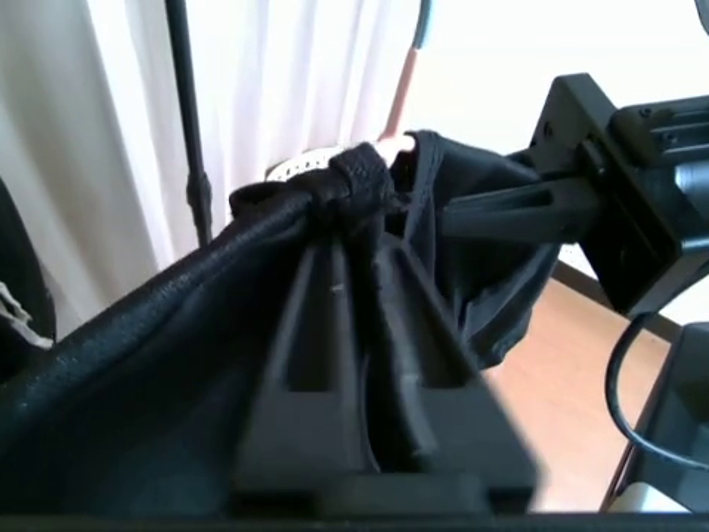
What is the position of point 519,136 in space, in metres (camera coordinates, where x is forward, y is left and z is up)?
(1.532, -0.511, 0.405)

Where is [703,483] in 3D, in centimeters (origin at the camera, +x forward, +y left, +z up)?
(42.6, -29.7, -18.6)

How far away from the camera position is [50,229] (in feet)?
2.488

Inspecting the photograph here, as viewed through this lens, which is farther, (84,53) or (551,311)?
(551,311)

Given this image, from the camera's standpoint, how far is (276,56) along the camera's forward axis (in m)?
0.917

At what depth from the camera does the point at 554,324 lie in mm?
1606

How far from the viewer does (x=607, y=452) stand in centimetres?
138.5

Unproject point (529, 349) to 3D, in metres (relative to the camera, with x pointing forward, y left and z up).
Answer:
(1.537, -0.544, -0.261)

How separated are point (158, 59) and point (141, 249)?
381 mm

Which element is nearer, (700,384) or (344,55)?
(700,384)

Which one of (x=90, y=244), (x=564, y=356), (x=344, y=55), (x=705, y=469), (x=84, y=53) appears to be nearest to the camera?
(x=705, y=469)

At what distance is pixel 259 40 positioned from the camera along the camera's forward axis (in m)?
0.842

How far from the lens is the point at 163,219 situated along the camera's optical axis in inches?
37.18

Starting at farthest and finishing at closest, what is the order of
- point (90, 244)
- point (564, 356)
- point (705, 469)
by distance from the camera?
point (564, 356) → point (90, 244) → point (705, 469)

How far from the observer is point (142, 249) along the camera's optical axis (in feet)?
3.048

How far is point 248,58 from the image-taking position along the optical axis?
2.791ft

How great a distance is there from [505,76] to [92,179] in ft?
3.914

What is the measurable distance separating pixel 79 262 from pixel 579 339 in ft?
4.778

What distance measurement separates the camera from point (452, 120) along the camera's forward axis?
64.51 inches

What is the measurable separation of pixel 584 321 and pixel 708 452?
1265 mm

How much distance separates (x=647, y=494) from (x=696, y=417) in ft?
0.328

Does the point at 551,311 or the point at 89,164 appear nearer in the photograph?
the point at 89,164

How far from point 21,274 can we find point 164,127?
0.426 metres
